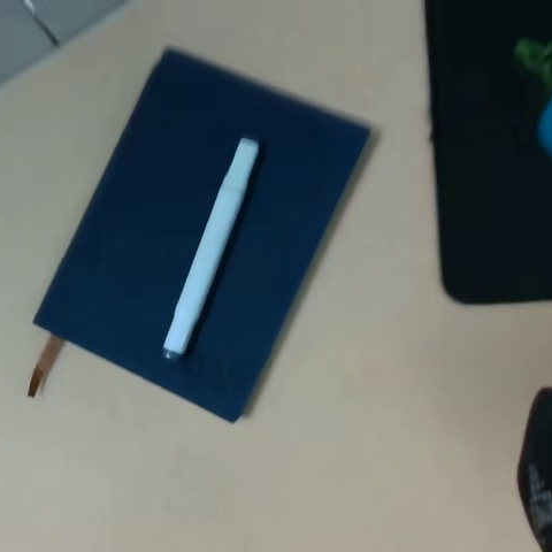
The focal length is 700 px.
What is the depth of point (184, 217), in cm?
47.6
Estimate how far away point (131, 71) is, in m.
0.505
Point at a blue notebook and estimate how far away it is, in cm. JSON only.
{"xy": [112, 298], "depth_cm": 47.5}
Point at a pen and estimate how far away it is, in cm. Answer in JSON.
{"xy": [229, 198], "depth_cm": 46.3}
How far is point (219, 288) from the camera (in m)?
0.465
